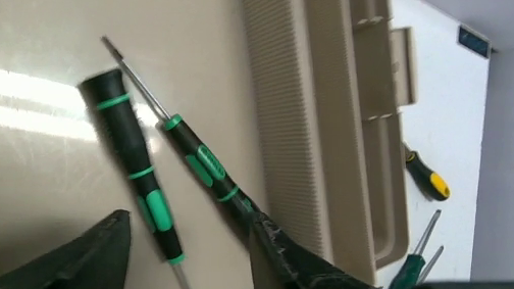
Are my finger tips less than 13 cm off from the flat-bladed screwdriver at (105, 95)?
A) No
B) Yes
B)
